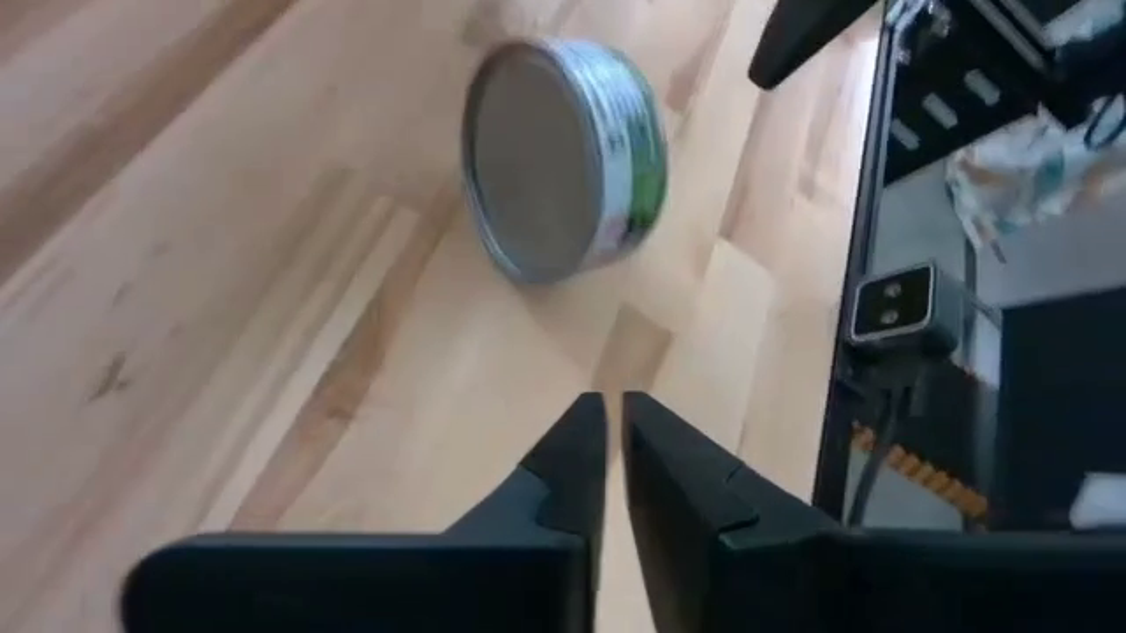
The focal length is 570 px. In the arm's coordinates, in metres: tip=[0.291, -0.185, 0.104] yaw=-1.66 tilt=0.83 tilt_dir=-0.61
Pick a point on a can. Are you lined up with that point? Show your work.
Can: at (565, 155)
Spot straight below the gripper: (444, 470)
Error right in the image ≈ 0.013 m
Error up in the image ≈ 0.094 m
Image right, in the arm's axes = (cos(yaw), sin(yaw)) = (cos(-1.66), sin(-1.66)) = (-0.089, -0.996)
Image up, in the arm's axes = (-sin(yaw), cos(yaw)) = (0.996, -0.089)
Move = error right · image right + error up · image up = 0.013 · (-0.089, -0.996) + 0.094 · (0.996, -0.089) = (0.092, -0.021) m
Target = tip + move = (0.291, -0.185) + (0.092, -0.021) = (0.383, -0.206) m
Distance to move = √(0.092² + (-0.021)²) = 0.094 m
Lined up (within 0.02 m)? 0.094 ≥ 0.02, so no
